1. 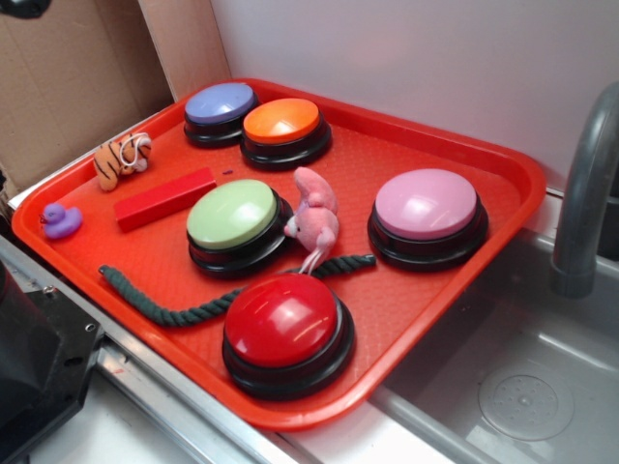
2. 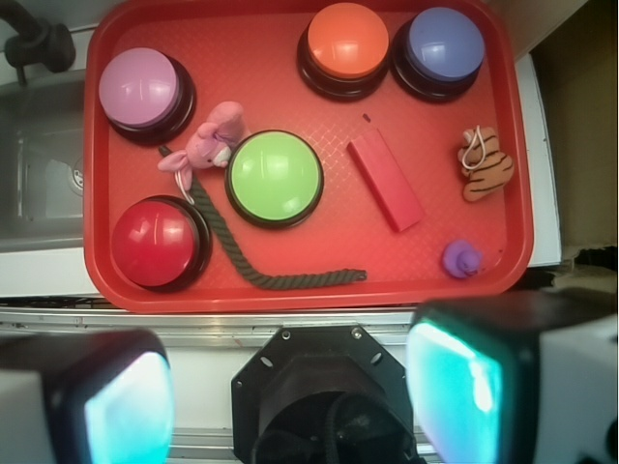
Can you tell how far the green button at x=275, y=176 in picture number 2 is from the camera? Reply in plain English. The camera is separated from the green button at x=275, y=176 in picture number 2 by 10.8 in.
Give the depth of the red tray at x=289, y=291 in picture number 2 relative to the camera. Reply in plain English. The red tray at x=289, y=291 in picture number 2 has a depth from the camera of 12.1 in.
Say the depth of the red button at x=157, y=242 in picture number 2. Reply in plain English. The red button at x=157, y=242 in picture number 2 appears at a camera distance of 11.2 in.
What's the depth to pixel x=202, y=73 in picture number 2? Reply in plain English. Pixel x=202, y=73 in picture number 2 lies at roughly 12.4 in from the camera.
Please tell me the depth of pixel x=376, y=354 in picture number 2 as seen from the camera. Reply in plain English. The range from the camera to pixel x=376, y=354 in picture number 2 is 11.4 in.
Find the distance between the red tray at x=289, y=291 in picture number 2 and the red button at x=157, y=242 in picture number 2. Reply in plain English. The direct distance between the red tray at x=289, y=291 in picture number 2 and the red button at x=157, y=242 in picture number 2 works out to 5.1 in.
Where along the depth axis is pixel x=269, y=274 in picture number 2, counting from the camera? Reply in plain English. Looking through the camera, pixel x=269, y=274 in picture number 2 is about 12.2 in away.
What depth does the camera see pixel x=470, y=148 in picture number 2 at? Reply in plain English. The camera sees pixel x=470, y=148 in picture number 2 at a depth of 10.9 in.
